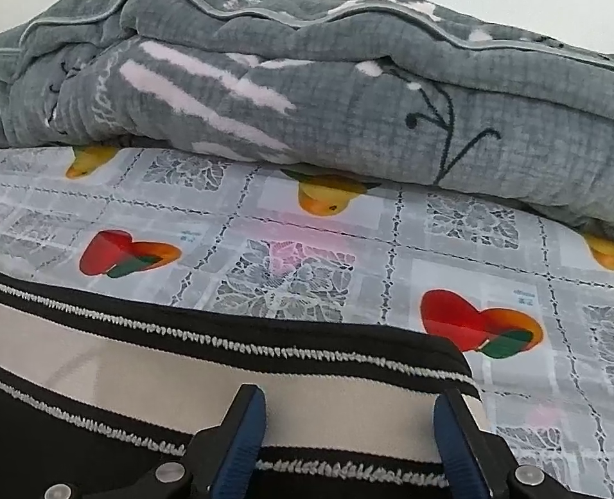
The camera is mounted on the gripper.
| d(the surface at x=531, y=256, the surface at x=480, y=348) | 0.112 m. |
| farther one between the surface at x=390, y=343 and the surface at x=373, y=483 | The surface at x=390, y=343. |
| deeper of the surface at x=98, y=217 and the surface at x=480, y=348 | The surface at x=98, y=217. |
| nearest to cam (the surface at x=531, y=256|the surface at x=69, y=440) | The surface at x=69, y=440. |
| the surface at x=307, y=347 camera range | 0.133 m. |
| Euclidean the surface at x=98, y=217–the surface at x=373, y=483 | 0.300 m. |
